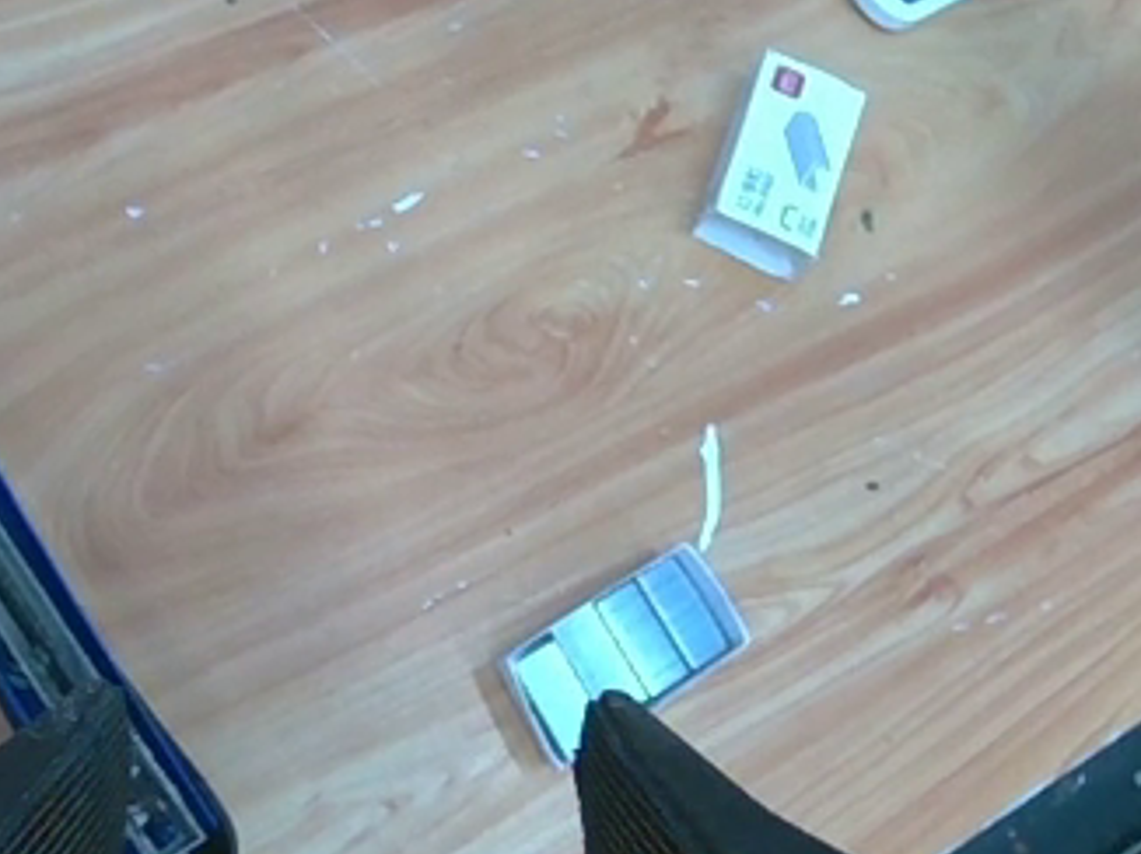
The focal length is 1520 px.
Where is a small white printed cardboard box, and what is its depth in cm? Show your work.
Location: (796, 124)
Edges: (750, 263), (820, 72)
Apparent span = √((820 − 750)² + (263 − 72)²) = 203 px
Actual span ≈ 5.7 cm
Distance from the camera = focal length × actual span / apparent span = 1520 × 5.7 / 203 = 42.7 cm
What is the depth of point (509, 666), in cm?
35.7
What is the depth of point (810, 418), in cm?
40.2
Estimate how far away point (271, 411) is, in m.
0.37
